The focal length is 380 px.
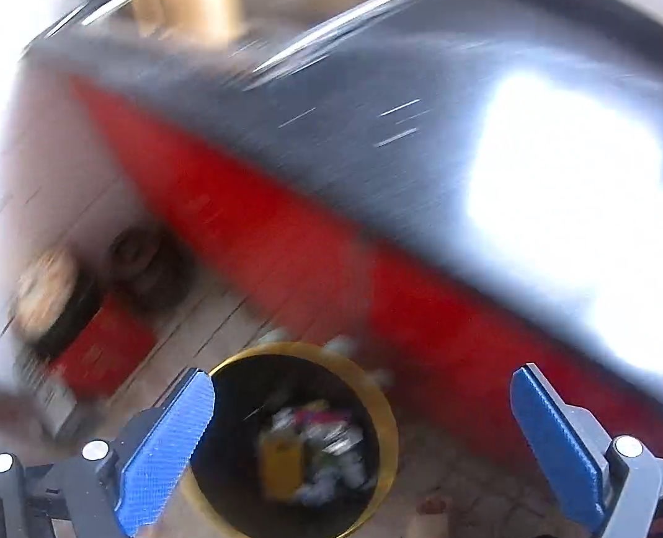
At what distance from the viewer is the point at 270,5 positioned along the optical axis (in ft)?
1.80

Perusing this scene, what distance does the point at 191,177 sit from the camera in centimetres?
50.8

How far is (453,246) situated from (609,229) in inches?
4.17

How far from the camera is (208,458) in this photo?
43.5 cm

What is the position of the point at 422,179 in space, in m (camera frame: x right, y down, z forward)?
(0.052, -0.052, 0.211)

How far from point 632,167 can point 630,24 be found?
363 mm

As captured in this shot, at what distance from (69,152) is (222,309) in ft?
1.95

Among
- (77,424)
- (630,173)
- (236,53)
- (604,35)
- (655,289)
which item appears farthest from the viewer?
(77,424)

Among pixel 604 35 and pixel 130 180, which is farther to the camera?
pixel 130 180

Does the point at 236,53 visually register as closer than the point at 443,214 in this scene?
No

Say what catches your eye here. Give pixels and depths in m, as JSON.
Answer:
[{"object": "dark counter", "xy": [419, 121], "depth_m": 0.235}]

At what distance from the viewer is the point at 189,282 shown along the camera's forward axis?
107.2 cm

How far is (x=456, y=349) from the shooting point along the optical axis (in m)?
0.38

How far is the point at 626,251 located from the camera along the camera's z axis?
0.581ft

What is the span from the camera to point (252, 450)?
0.57 metres

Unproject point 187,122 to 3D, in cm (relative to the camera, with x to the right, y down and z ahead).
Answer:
(-11.1, -11.0, 26.0)

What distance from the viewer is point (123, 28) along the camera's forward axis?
37.7 cm

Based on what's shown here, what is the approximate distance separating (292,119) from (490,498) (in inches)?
34.79
